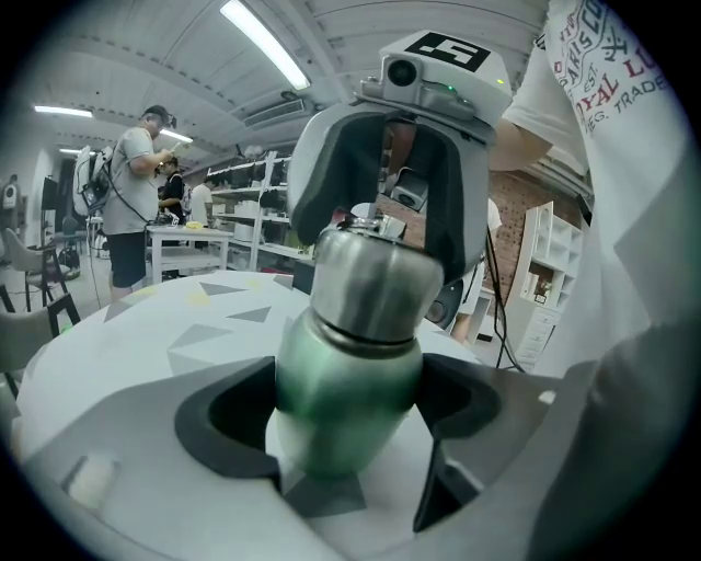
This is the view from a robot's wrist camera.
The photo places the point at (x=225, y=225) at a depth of 96 inches.
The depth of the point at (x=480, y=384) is 4 inches.
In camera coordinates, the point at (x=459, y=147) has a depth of 3 inches.
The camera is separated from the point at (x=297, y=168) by 3 inches.
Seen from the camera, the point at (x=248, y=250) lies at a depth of 95 inches.
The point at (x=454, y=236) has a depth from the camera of 3 inches.
